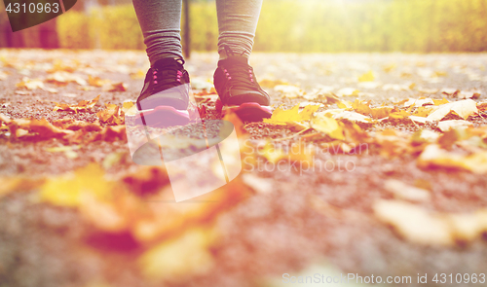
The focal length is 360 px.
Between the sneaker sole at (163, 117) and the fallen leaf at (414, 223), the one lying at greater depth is the sneaker sole.
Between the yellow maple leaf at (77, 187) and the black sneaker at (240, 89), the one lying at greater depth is the black sneaker.
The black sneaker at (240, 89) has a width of 92 millimetres.
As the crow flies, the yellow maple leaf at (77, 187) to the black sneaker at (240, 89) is 392 millimetres.
